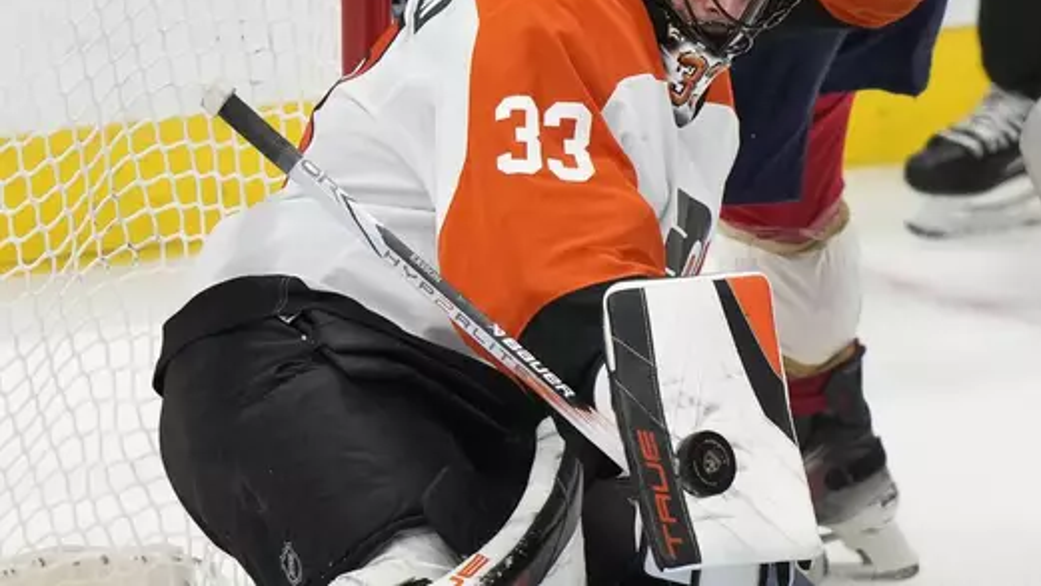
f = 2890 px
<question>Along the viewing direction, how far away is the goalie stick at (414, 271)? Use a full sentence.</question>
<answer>The distance between the lens and the goalie stick at (414, 271) is 342 cm.</answer>
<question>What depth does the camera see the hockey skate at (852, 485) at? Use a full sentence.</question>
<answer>Along the camera's viewing axis, the hockey skate at (852, 485) is 483 cm out.</answer>
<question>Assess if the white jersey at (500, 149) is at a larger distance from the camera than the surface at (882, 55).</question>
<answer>nope</answer>
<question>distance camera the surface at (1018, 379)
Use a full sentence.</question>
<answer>The depth at the surface at (1018, 379) is 556 cm.</answer>
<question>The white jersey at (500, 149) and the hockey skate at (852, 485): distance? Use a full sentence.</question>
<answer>The 3D distance between the white jersey at (500, 149) and the hockey skate at (852, 485) comes to 163 cm.</answer>
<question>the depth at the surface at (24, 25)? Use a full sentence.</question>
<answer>The surface at (24, 25) lies at roughly 440 cm from the camera.</answer>
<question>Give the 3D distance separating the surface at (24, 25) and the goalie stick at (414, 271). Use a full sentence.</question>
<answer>The distance separating the surface at (24, 25) and the goalie stick at (414, 271) is roughly 124 cm.</answer>
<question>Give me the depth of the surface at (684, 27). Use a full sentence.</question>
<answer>The camera is separated from the surface at (684, 27) by 368 cm.</answer>
